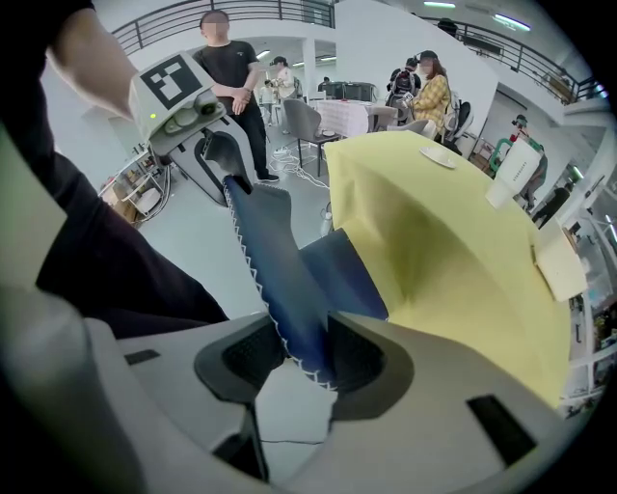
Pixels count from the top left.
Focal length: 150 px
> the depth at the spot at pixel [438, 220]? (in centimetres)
It's about 23.1 centimetres away.
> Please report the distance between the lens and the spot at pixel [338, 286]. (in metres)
It's about 0.480 metres away.
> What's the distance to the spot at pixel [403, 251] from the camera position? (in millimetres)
339 millimetres.
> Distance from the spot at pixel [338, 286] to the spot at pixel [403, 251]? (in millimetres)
approx 238 millimetres
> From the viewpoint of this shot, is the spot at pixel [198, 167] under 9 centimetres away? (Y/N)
N
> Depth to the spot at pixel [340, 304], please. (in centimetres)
Looks like 44.4 centimetres.
